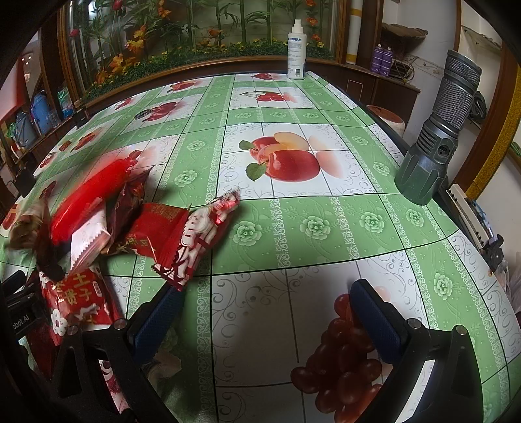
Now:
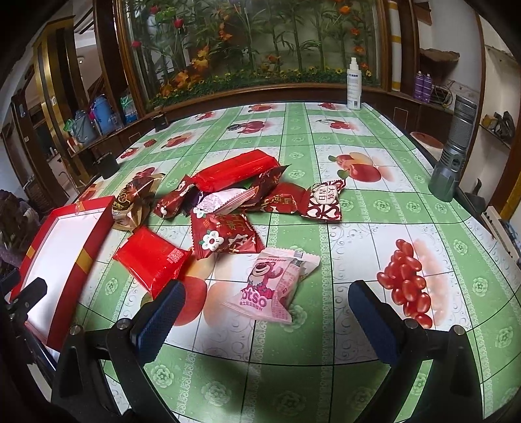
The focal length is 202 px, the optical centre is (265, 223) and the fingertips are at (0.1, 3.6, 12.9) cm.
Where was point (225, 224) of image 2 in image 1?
[64, 297]
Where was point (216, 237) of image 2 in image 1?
[59, 318]
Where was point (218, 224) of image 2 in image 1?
[58, 298]
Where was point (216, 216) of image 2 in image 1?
[55, 286]
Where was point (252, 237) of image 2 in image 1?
[104, 305]
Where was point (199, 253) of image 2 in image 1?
[53, 335]
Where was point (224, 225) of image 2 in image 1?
[63, 299]
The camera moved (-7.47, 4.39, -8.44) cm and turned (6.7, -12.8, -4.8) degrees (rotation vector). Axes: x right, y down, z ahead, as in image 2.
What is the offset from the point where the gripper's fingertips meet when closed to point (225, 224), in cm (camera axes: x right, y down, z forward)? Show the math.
Same point in image 1: (64, 297)
Lens distortion: too large to triangulate
Depth by eye ≈ 17.6 cm
Right of the camera = (x - centre x) * depth / focal length = (225 - 265) * 17.6 / 202 = -3.5 cm
Down from the camera = (y - centre y) * depth / focal length = (224 - 223) * 17.6 / 202 = 0.1 cm
From the fingertips = (right, down, depth) - fingertips = (-3.5, 0.1, 17.6) - (0.1, 3.6, 12.9) = (-3.6, -3.5, 4.7) cm
If I closed now, would that point be between the fingertips? no
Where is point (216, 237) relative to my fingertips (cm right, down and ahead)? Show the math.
Same point in image 1: (59, 318)
Lens distortion: too large to triangulate
Depth by eye ≈ 16.7 cm
Right of the camera ≈ -4.2 cm
Down from the camera ≈ 1.1 cm
From the fingertips = (right, down, depth) - fingertips = (-4.2, 1.1, 16.7) - (0.1, 3.6, 12.9) = (-4.3, -2.5, 3.8) cm
If I closed now, would that point be between the fingertips? no
